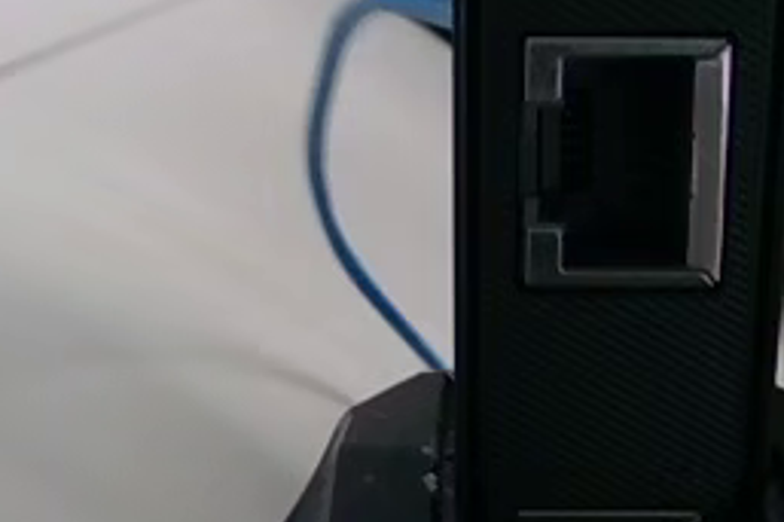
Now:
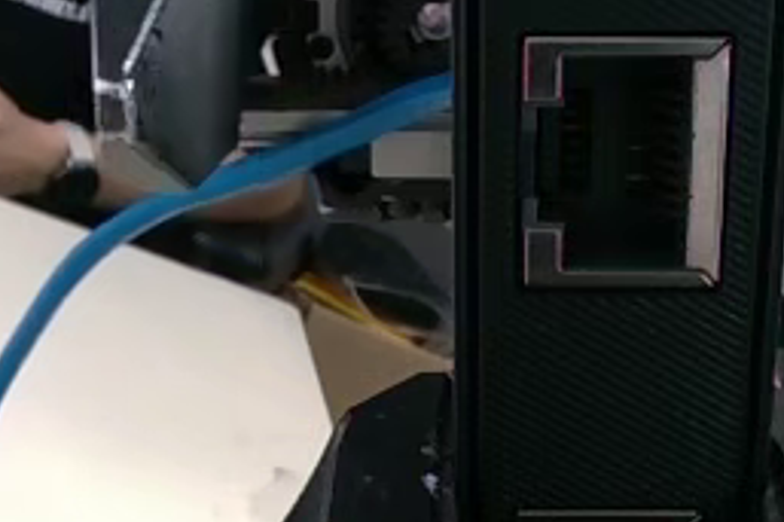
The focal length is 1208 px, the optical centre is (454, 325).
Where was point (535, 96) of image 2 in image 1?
moved
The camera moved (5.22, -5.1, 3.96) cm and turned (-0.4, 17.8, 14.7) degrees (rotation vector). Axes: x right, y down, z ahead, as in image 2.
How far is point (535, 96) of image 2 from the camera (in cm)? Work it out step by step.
Same point in image 1: it moved, so can't triangulate
Depth ≈ 7.8 cm
